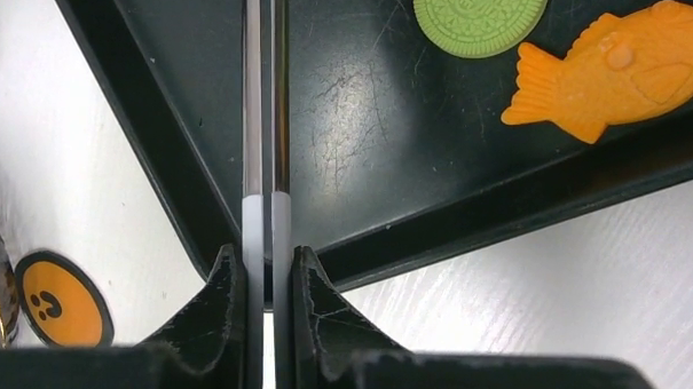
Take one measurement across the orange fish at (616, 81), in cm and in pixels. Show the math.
True size ≈ 3.4 cm
Edges: (595, 22), (631, 122)
Apparent size = sqrt((631 - 595)^2 + (122 - 22)^2) = 106 px
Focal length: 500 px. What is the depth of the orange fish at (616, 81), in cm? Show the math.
Depth = focal length * true size / apparent size = 500 * 3.4 / 106 = 16.0 cm
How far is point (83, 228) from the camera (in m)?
0.311
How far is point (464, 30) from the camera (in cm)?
17.8
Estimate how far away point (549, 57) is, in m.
0.169
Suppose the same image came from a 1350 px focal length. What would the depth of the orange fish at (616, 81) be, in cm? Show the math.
Depth = focal length * true size / apparent size = 1350 * 3.4 / 106 = 43.3 cm
